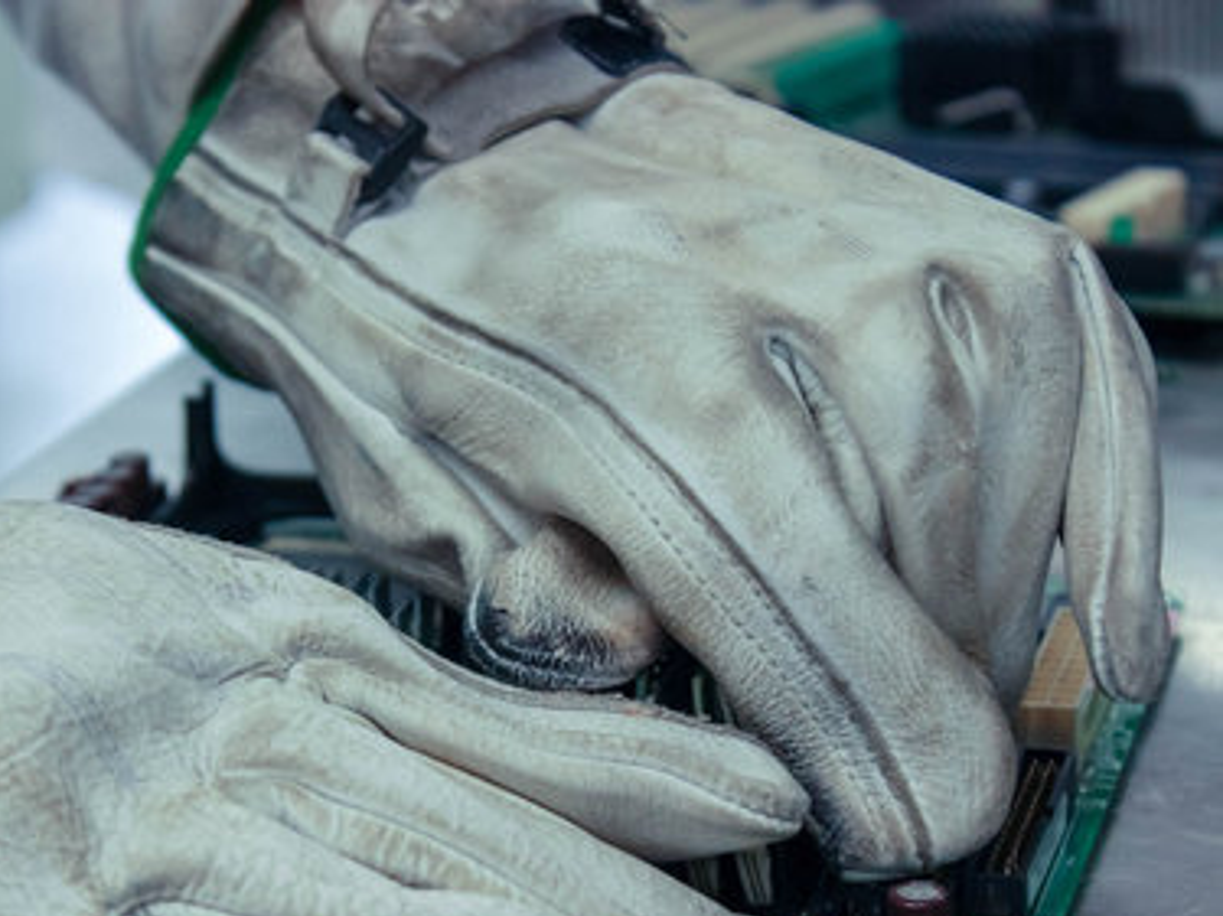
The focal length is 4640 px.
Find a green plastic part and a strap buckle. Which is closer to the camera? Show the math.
Green plastic part: pixel (843, 76), depth ≈ 113.0 cm
Strap buckle: pixel (618, 40), depth ≈ 83.3 cm
Compare the depths: 83.3 < 113.0
Closer to the camera: strap buckle
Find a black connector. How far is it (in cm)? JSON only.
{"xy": [1022, 845], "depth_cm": 73.0}
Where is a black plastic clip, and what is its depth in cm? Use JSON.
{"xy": [376, 141], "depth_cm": 81.0}
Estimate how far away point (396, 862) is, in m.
0.67
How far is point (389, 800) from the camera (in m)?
0.68
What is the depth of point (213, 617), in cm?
70.2
